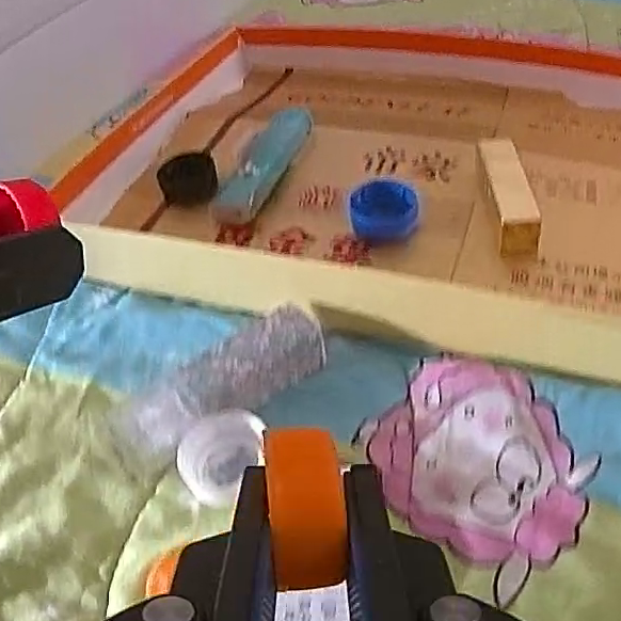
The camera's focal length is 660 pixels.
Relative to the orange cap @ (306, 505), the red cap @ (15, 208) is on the left in the image.
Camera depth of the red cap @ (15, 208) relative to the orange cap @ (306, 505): farther.
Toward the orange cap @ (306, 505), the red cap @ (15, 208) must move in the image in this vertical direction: down.
